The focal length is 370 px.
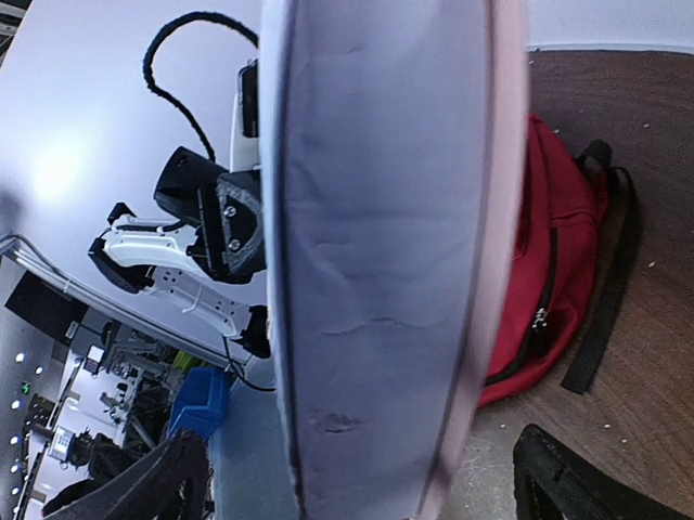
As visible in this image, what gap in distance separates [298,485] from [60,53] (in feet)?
2.874

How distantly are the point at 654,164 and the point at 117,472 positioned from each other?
2962mm

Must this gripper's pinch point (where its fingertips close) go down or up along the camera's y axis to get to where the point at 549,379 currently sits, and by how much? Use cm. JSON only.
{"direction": "down", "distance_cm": 6.2}

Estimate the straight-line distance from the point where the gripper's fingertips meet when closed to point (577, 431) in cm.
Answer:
27.2

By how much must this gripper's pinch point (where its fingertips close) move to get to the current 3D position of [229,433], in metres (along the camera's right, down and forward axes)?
(-0.316, 0.395, 0.737)

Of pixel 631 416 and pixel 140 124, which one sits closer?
pixel 631 416

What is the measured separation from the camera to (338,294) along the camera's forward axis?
6.1 cm

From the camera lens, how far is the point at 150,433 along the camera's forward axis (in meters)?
3.153

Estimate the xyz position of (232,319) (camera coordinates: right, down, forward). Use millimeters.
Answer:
(-209, 107, 612)

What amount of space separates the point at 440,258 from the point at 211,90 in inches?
29.38

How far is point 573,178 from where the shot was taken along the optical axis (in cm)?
33.3

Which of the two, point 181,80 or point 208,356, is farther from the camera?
point 208,356

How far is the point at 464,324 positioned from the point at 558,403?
0.982 ft

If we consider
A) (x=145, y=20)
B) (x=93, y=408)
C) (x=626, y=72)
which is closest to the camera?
(x=626, y=72)

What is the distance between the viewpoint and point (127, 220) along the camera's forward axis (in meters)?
0.438

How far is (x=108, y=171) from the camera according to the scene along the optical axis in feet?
2.154

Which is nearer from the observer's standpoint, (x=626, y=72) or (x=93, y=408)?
(x=626, y=72)

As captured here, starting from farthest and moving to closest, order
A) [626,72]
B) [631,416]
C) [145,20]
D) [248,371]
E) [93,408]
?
[93,408] → [248,371] → [145,20] → [626,72] → [631,416]

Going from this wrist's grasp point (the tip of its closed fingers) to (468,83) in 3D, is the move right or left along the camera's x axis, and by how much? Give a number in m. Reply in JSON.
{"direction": "right", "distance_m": 0.017}

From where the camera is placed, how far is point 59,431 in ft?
8.162

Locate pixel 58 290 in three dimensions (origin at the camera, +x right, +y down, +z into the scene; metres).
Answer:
(-0.780, 0.089, 0.755)

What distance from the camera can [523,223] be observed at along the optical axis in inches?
13.64

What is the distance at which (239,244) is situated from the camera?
221 millimetres

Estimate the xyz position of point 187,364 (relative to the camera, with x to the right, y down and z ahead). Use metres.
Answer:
(-0.514, 0.333, 1.032)

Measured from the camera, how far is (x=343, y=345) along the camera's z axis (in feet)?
0.210

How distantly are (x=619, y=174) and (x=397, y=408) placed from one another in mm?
388

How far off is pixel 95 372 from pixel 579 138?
4.661m
